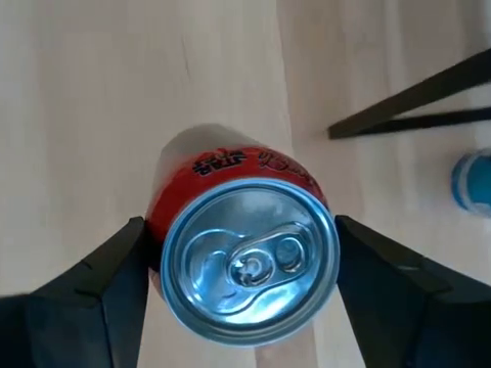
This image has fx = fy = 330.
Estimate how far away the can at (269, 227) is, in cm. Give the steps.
Actual span ~ 5.1 cm
Edge pixels: (162, 247), (331, 217)
Span in pixels = sqrt((331 - 162)**2 + (247 - 217)**2) = 172 px
Depth = focal length * actual span / span in pixels = 330 * 5.1 / 172 = 9.8 cm
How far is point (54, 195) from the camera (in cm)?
25.7
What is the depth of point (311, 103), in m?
0.26
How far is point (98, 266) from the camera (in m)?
0.07
